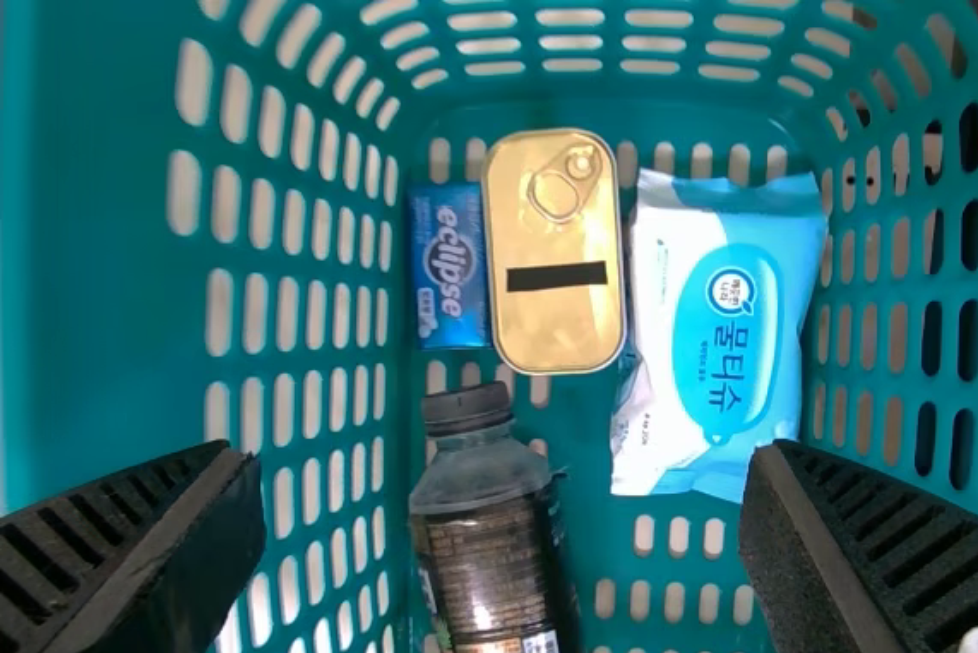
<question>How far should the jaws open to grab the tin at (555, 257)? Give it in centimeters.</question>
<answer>I'd put it at 5.7 cm.</answer>
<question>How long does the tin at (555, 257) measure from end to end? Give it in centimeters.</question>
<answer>Looks like 10.1 cm.</answer>
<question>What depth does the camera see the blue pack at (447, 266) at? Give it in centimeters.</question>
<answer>That's 31.2 cm.</answer>
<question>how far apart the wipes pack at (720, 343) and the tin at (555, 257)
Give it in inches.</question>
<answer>3.1 in or so.</answer>
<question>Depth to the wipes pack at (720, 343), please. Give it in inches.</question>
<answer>Somewhere near 11.0 in.</answer>
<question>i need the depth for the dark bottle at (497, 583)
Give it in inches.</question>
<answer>11.1 in.</answer>
